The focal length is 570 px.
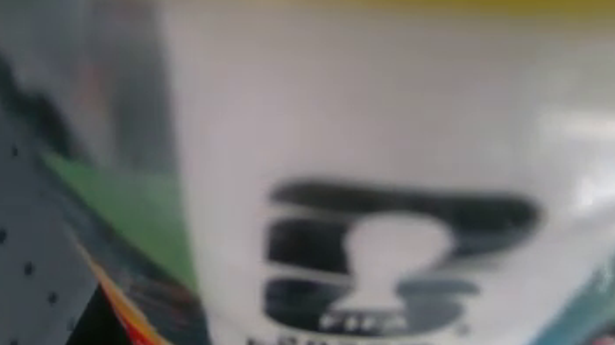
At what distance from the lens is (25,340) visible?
9.57 inches

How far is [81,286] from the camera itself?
0.268 m

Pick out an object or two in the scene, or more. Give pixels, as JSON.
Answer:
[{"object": "can", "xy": [398, 219]}]

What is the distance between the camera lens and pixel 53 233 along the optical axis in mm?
240

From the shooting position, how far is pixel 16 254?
223 millimetres
